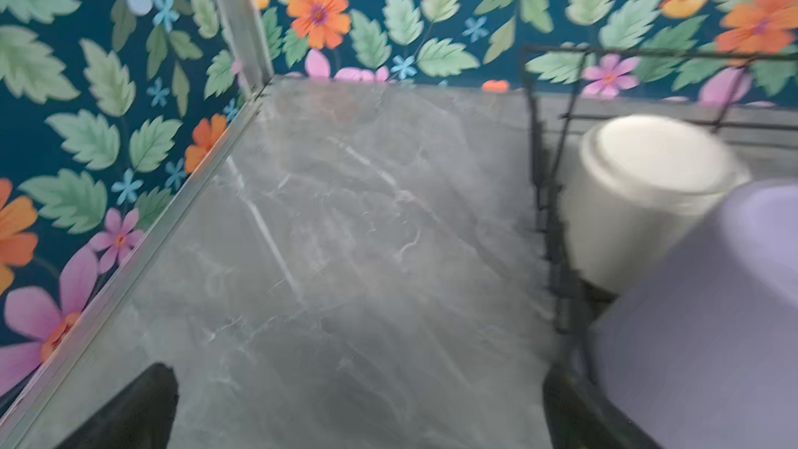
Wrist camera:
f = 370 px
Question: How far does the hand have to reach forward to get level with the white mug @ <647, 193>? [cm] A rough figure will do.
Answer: About 12 cm

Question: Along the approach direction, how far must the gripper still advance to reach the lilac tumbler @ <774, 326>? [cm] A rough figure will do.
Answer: About 2 cm

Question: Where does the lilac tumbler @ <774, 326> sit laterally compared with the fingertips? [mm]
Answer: Right by 127 mm

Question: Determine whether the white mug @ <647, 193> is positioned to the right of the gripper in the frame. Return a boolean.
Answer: True

